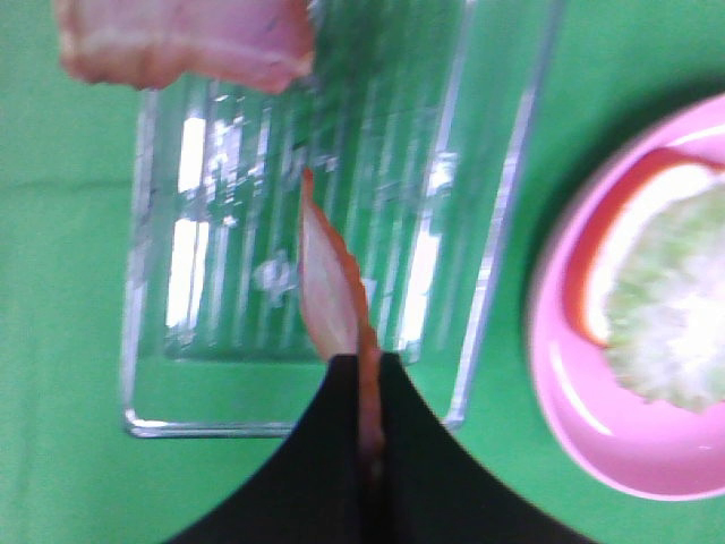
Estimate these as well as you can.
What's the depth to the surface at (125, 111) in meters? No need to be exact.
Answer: About 0.22 m.
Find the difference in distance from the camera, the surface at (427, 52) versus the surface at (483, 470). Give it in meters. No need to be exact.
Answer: About 0.16 m.
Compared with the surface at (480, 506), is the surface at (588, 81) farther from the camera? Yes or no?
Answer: Yes.
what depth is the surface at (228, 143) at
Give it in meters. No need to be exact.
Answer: About 0.23 m.
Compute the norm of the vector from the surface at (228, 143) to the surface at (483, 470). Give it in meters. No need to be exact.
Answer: About 0.18 m.
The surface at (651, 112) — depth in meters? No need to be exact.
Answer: About 0.26 m.
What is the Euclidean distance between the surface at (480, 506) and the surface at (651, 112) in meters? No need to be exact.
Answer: About 0.25 m.
